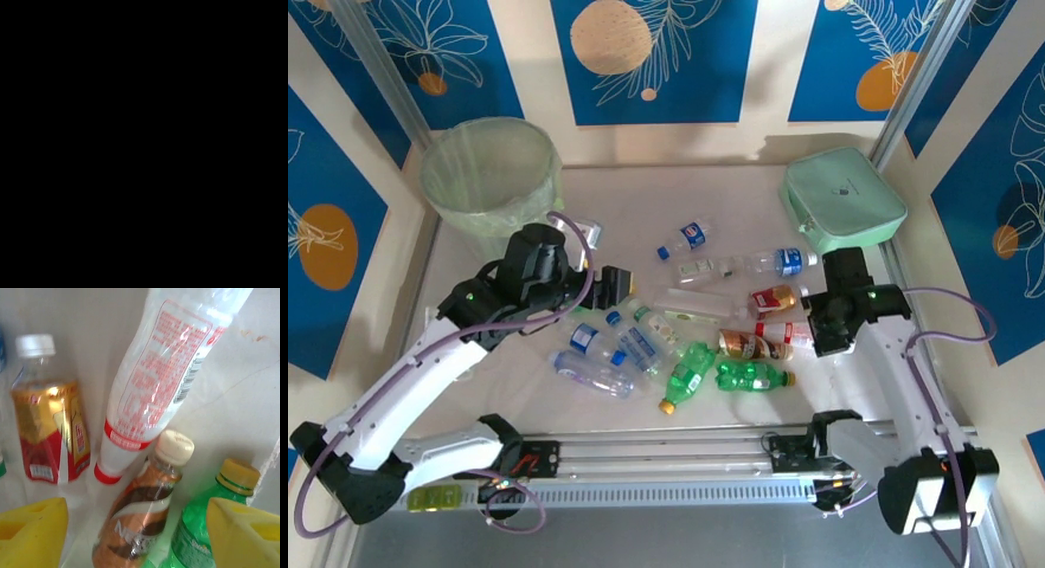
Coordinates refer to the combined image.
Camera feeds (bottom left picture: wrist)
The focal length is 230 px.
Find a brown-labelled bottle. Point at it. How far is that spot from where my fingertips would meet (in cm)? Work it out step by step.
Where the fingertips would meet: pixel (138, 510), depth ~ 9.4 cm
Brown-labelled bottle: pixel (127, 518), depth ~ 20.4 cm
Forward = object depth - fingertip depth = 20.4 - 9.4 = 11.0 cm
Right of the fingertips ~ -0.8 cm
Down from the fingertips ~ 4.7 cm
Total distance = sqrt(forward**2 + right**2 + down**2) = sqrt(11.0**2 + (-0.8)**2 + 4.7**2) = 12.0 cm
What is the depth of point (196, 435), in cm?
20.9
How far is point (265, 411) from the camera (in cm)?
18.3
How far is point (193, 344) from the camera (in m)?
0.13
